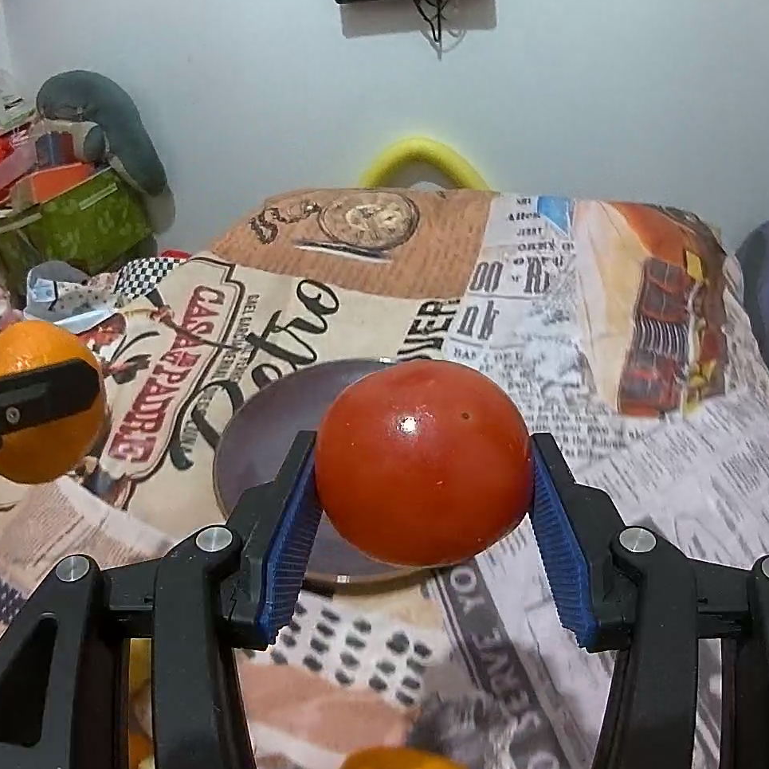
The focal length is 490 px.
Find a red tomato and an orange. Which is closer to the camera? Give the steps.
Red tomato: at (424, 451), depth ≈ 9.1 cm
Orange: at (47, 451), depth ≈ 13.3 cm
Comparison: 9.1 < 13.3
Closer to the camera: red tomato
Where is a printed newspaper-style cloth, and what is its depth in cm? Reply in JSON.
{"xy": [605, 314], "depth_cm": 42.3}
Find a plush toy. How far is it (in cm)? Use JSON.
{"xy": [118, 138], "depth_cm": 127.8}
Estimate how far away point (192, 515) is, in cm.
28.7
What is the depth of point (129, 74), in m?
1.280
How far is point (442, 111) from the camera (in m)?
1.240
